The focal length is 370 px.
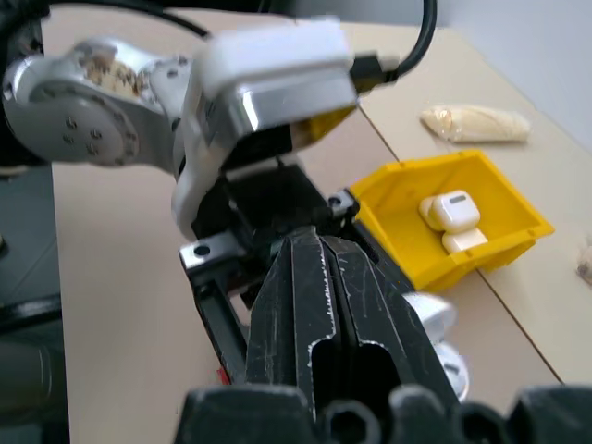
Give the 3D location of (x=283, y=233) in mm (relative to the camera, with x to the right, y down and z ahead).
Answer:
(-3, 5, 140)

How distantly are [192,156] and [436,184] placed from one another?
1.061ft

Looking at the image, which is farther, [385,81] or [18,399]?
[18,399]

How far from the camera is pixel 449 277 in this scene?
12.47 inches

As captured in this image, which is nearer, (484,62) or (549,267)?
(549,267)

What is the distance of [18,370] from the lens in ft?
1.287

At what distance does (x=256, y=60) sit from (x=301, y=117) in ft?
0.060

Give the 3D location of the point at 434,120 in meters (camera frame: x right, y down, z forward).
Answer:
(0.201, -0.141, 0.511)

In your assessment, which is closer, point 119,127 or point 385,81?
point 385,81

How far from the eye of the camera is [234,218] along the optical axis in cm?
14.5

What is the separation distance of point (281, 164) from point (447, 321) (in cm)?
9.1

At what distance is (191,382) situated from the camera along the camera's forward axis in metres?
0.260

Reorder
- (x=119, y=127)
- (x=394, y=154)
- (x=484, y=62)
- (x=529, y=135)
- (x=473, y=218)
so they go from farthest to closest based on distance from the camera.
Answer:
(x=484, y=62)
(x=529, y=135)
(x=394, y=154)
(x=473, y=218)
(x=119, y=127)

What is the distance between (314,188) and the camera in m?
0.157

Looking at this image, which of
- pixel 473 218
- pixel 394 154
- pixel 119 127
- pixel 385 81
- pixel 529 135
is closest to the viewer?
pixel 385 81

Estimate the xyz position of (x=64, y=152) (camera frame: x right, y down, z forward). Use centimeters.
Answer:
(-12.7, -3.9, 20.3)

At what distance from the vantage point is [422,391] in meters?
0.050

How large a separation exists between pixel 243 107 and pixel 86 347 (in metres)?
0.241

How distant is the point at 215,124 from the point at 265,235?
4.8cm

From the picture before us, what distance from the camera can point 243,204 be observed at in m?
0.143

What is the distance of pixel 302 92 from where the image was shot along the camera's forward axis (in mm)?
97

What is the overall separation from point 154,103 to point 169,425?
0.668ft

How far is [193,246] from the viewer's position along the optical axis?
0.136 m
